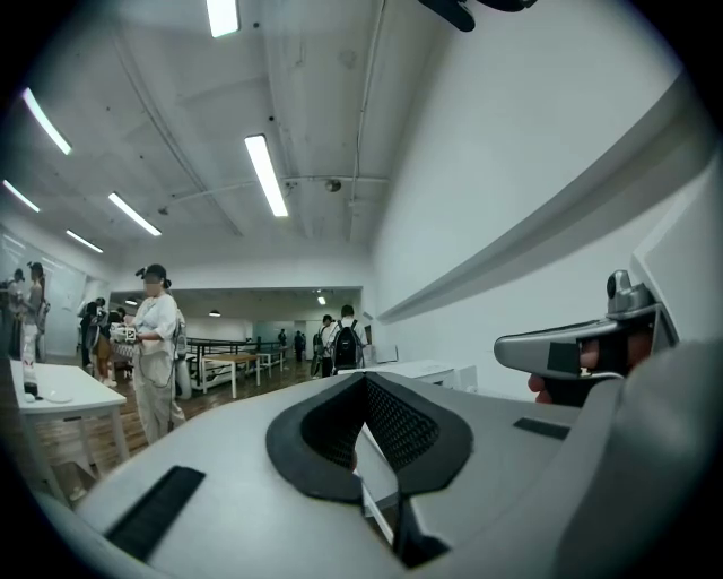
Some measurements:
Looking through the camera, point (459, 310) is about 1.1m away.
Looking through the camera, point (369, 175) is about 2.0m away.
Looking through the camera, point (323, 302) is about 4.6m away.
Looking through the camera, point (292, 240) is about 3.3m away.
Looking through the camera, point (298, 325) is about 4.8m away.
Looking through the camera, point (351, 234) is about 3.1m away.
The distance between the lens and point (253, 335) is 4.4m.
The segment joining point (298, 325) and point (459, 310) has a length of 4.6m.
